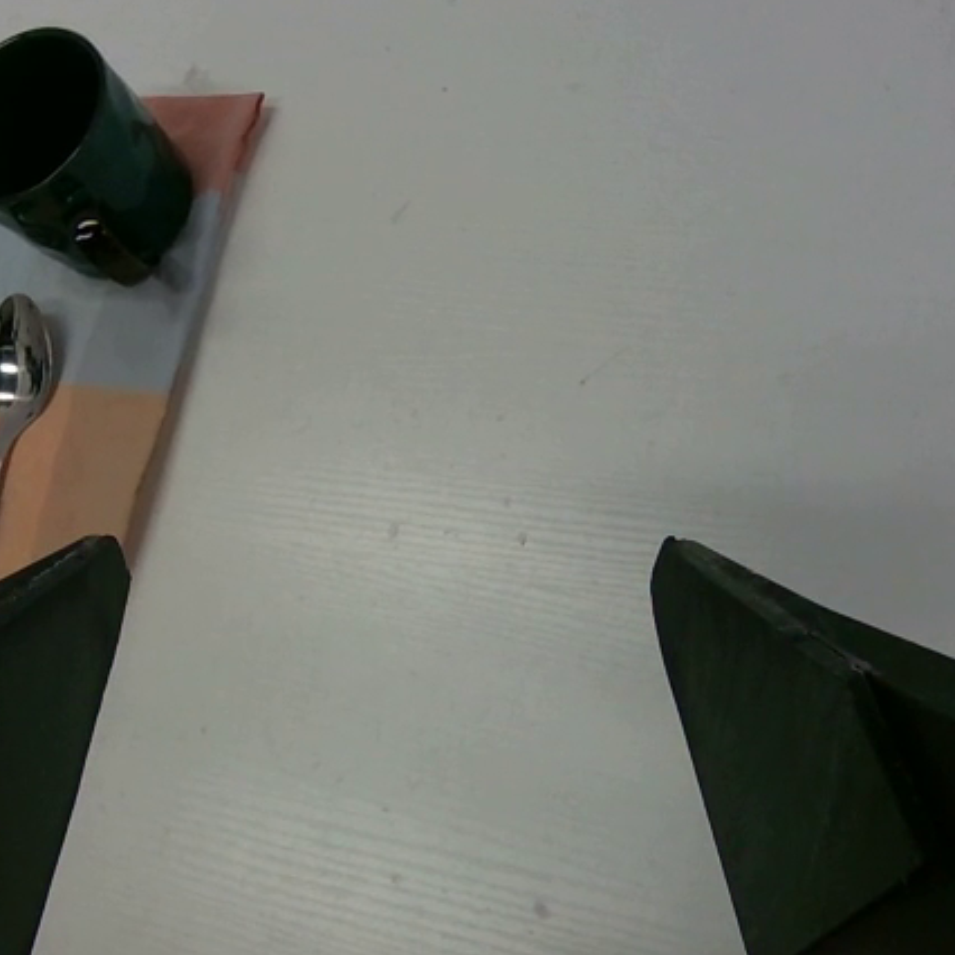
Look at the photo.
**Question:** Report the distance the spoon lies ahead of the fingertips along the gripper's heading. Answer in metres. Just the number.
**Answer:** 0.207

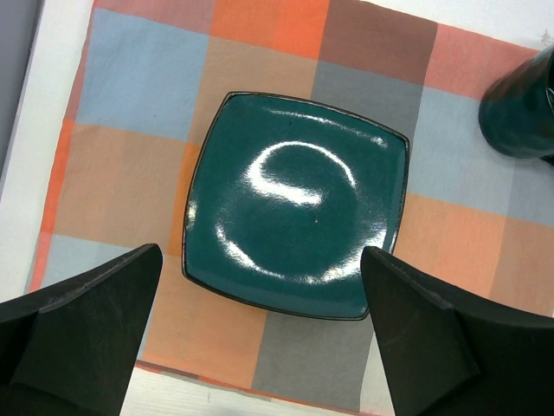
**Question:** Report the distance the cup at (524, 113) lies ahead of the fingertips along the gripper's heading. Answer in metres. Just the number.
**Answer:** 0.149

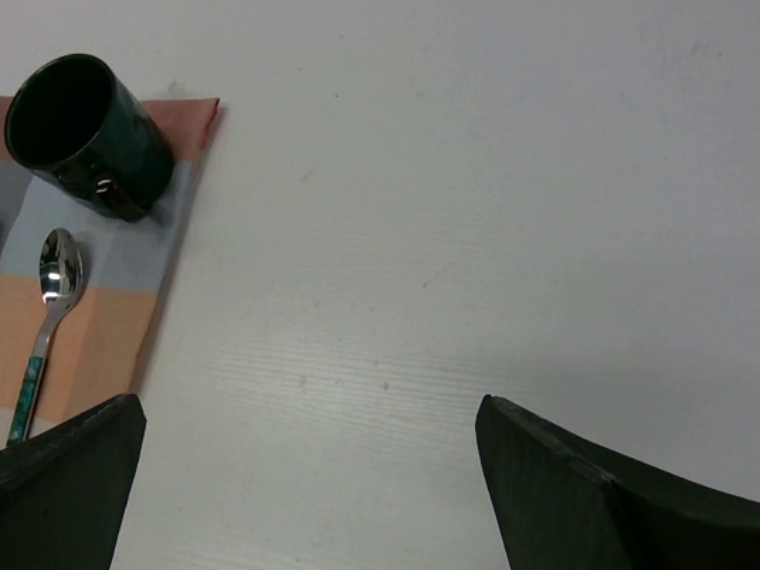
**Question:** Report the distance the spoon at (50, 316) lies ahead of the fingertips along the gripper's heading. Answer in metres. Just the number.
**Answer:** 0.198

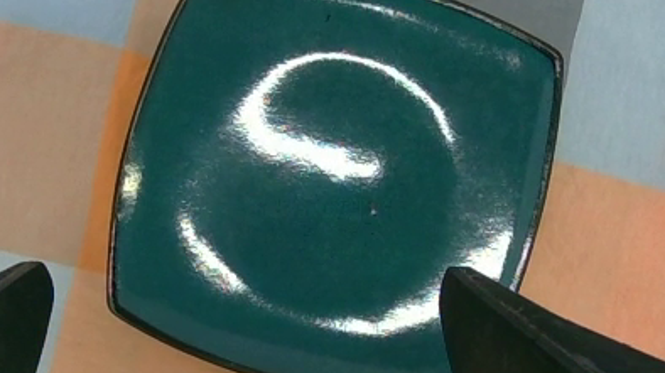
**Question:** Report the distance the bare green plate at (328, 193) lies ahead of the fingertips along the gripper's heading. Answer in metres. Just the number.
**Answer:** 0.106

